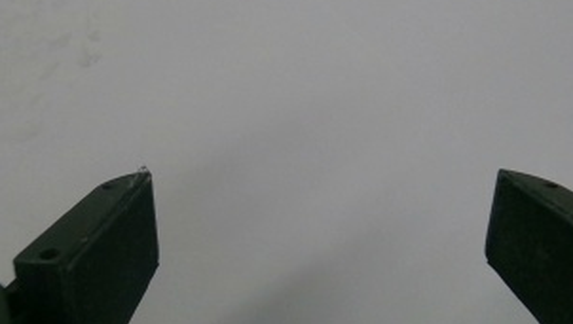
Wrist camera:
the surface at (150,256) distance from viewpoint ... 9.7 cm
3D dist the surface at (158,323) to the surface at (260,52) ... 14.6 cm
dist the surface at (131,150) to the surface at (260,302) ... 9.4 cm
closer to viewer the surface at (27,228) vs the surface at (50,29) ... the surface at (27,228)
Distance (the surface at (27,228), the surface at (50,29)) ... 14.4 cm
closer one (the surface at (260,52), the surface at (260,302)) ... the surface at (260,302)
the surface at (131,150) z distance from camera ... 18.8 cm
